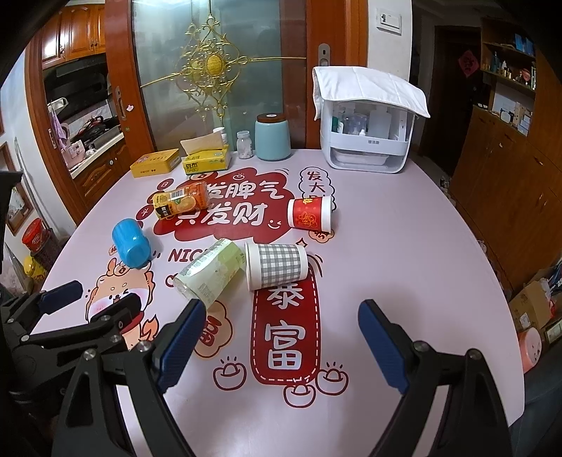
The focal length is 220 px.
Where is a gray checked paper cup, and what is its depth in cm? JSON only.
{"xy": [272, 265], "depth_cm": 28.5}
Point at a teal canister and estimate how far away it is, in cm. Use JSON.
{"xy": [272, 137], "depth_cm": 56.6}
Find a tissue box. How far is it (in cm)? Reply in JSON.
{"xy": [161, 162], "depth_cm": 59.5}
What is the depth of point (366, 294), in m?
0.310
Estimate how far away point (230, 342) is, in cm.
26.4
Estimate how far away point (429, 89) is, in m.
1.829
